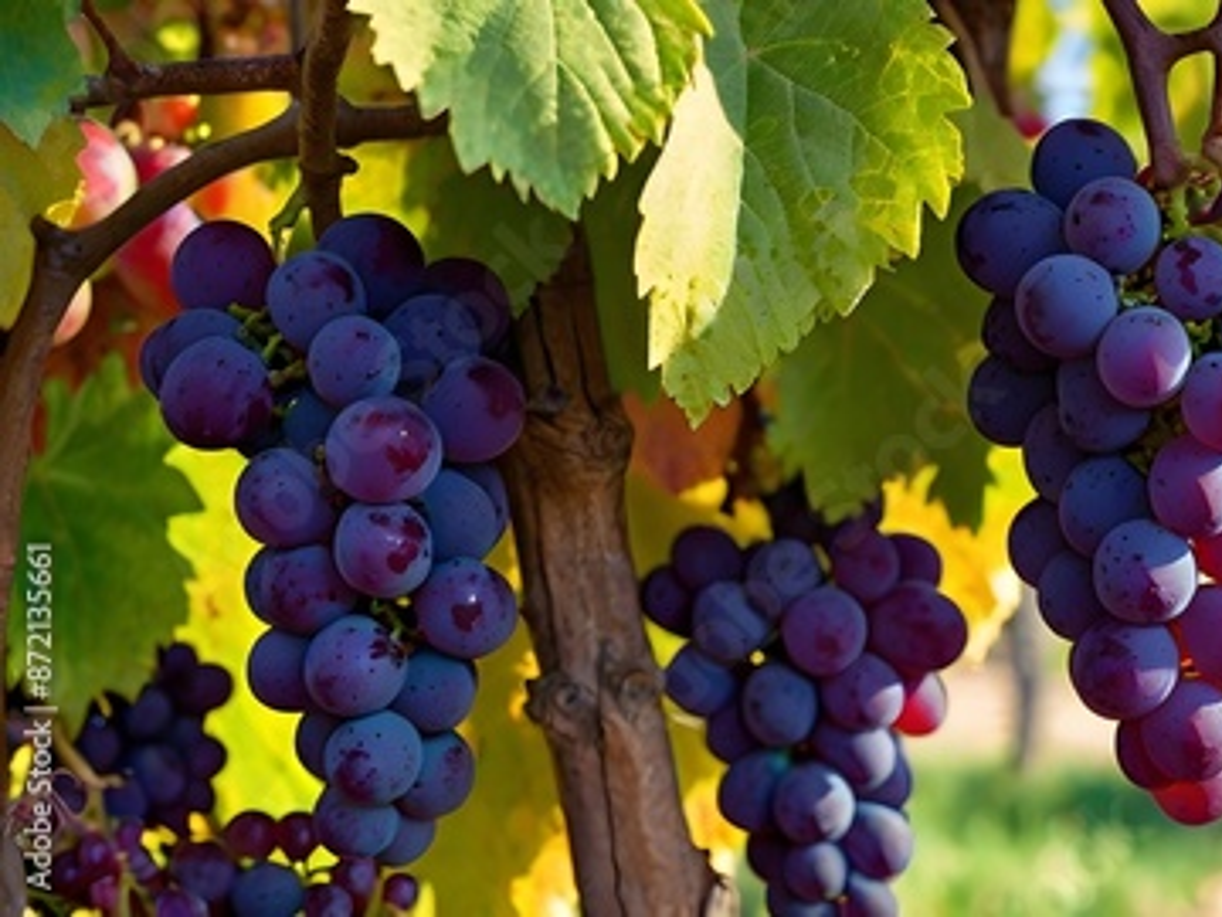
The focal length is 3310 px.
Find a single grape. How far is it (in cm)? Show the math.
Position in the image: (1121, 667)
Endpoints: (1067, 674), (1176, 663)
Apparent span = sqrt((1176 - 1067)^2 + (674 - 663)^2) = 110 px
True span ≈ 2.1 cm
Distance from the camera = focal length * true span / apparent span = 3310 * 2.1 / 110 = 63.2 cm
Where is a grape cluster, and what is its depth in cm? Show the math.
Position in the image: (1162, 426)
Endpoints: (1108, 127), (1182, 820)
Apparent span = sqrt((1182 - 1108)^2 + (820 - 127)^2) = 697 px
True span ≈ 13.5 cm
Distance from the camera = focal length * true span / apparent span = 3310 * 13.5 / 697 = 64.1 cm
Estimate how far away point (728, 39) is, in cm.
60.7
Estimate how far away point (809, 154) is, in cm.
60.5
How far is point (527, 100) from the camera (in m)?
0.551
